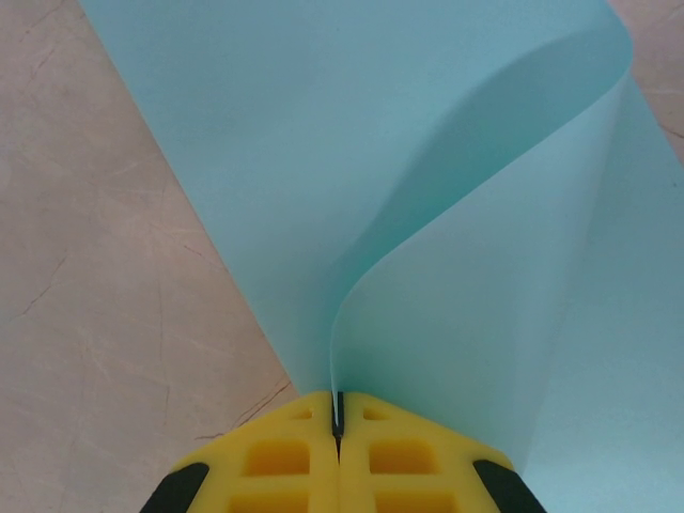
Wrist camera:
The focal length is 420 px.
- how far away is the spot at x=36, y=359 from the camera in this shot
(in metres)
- 0.096 m.
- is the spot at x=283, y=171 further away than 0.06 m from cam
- Yes.
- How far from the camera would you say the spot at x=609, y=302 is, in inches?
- 3.6 in.
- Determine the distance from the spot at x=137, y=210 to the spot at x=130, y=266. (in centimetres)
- 1.3 cm.
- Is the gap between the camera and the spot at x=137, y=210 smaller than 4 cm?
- No.
